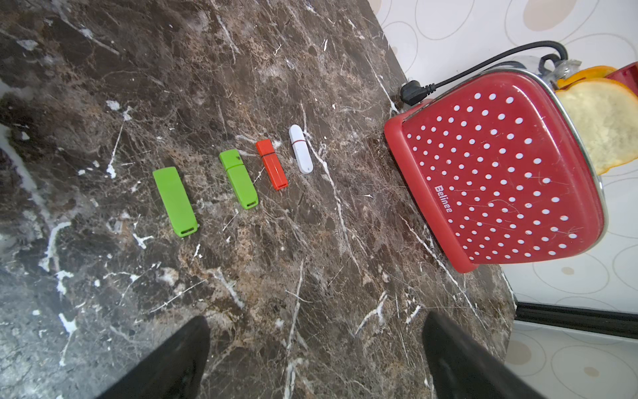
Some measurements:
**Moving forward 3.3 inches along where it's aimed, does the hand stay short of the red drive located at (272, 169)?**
yes

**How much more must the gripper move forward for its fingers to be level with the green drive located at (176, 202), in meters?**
0.108 meters or so.

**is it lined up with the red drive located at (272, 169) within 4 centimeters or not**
no

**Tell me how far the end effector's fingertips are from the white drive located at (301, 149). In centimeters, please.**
That's about 21.3 centimeters.

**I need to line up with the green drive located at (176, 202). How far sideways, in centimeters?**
Roughly 12.5 centimeters left.

